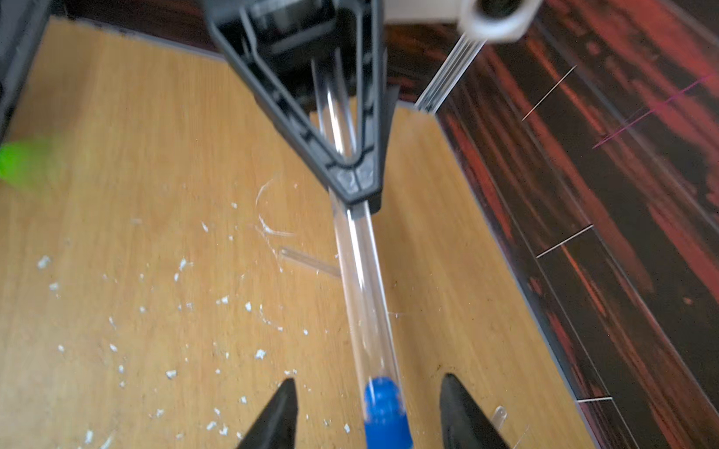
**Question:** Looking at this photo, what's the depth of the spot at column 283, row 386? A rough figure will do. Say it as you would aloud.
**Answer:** nine centimetres

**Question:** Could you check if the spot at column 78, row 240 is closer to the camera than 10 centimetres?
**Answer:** no

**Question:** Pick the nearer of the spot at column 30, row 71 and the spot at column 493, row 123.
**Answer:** the spot at column 30, row 71

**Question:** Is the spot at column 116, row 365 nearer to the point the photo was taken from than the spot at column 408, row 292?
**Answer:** yes

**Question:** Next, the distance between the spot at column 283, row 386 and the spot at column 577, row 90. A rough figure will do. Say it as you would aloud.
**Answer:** sixty-two centimetres

